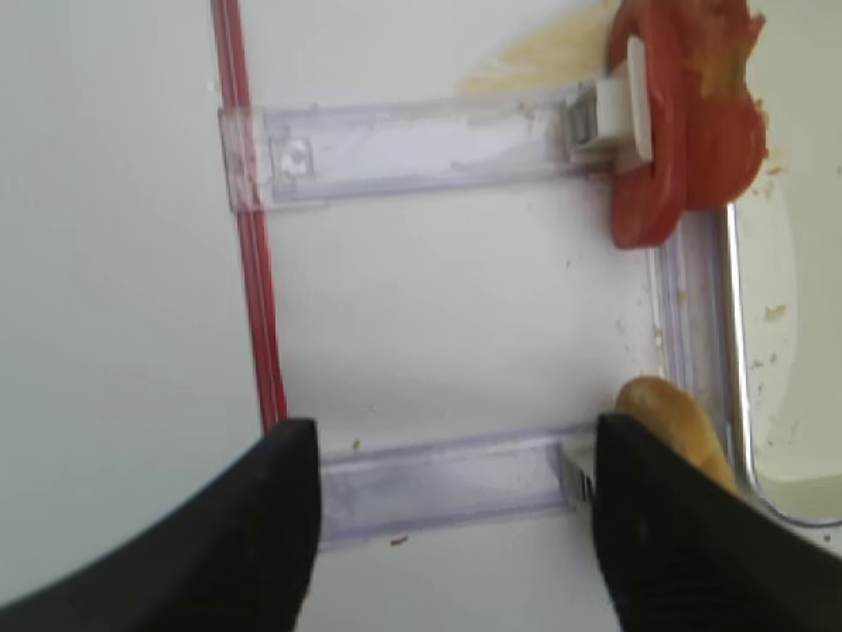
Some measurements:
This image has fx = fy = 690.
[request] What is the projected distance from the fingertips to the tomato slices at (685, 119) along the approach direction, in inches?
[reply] about 5.5 in
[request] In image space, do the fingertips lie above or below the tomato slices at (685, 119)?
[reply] below
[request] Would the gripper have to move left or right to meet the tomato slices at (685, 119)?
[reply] right
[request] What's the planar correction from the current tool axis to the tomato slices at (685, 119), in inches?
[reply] right by 3.1 in and up by 1.7 in
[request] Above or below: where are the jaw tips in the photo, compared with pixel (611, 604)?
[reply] above
